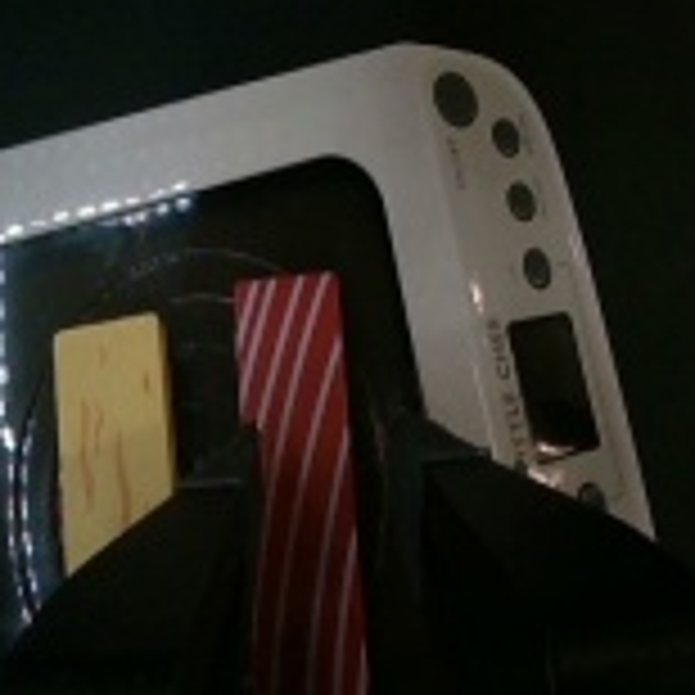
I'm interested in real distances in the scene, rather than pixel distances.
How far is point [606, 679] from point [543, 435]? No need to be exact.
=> approximately 118 mm
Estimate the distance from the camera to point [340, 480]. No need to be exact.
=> approximately 166 mm
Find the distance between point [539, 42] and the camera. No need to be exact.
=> approximately 222 mm
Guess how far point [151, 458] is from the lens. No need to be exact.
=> approximately 164 mm
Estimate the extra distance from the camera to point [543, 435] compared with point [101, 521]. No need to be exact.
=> approximately 27 mm
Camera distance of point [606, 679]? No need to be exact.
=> approximately 73 mm
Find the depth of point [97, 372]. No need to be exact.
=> approximately 167 mm
